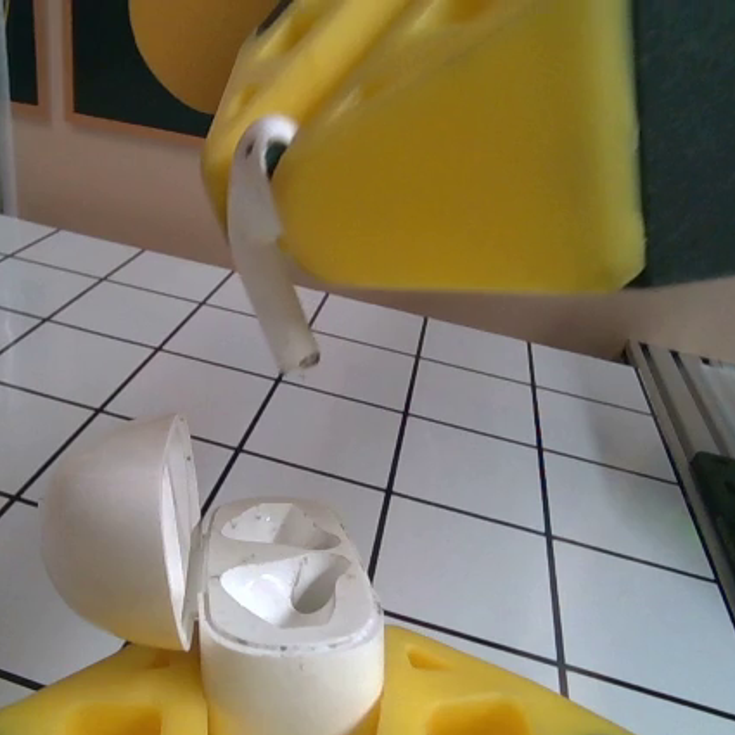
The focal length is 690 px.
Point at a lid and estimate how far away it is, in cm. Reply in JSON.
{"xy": [121, 505], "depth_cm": 6.8}
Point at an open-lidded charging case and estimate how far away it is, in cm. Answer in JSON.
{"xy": [270, 580], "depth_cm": 8.0}
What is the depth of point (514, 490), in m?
0.453
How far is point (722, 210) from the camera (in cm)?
7.7
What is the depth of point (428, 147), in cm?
7.0
